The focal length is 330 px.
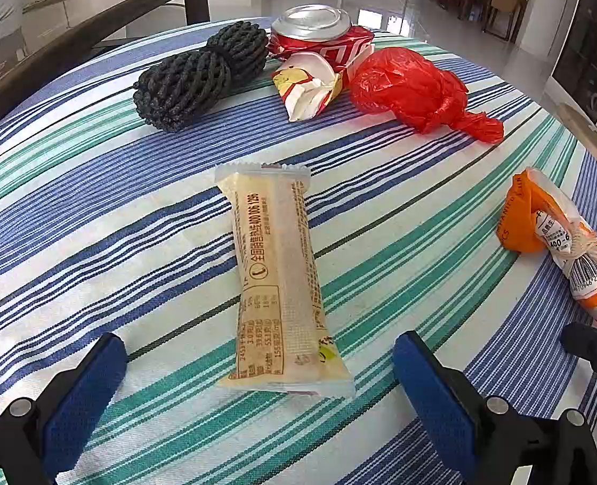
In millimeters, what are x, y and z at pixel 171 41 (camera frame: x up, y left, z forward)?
(226, 134, 293)

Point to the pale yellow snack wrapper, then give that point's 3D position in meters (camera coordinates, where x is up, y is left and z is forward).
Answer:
(280, 282), at (-0.013, 0.006, 0.105)

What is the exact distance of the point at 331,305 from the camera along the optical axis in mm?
127

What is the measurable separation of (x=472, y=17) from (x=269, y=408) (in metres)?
4.58

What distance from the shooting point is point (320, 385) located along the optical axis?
0.09 m

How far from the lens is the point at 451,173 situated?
0.618 feet

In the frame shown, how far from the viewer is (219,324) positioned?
0.384 ft

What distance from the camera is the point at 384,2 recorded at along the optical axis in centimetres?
270.2

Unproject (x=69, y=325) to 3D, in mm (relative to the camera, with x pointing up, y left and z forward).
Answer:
(-34, 92, 106)

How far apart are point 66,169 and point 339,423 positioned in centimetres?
19.8

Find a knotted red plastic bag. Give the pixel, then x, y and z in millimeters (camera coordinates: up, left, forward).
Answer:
(416,98), at (92, -78, 186)

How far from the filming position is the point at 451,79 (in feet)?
0.60

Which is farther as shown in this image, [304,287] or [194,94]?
[194,94]

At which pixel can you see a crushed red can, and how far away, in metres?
[315,34], 0.211 metres

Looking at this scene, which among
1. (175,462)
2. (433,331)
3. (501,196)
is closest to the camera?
(175,462)

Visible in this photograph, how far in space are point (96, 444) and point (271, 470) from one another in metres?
0.06

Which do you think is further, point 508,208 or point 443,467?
point 508,208

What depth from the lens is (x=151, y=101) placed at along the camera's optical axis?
15.3 cm

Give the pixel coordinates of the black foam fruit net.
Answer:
(203,77)

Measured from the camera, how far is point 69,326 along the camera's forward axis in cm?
10.5

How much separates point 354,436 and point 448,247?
100mm
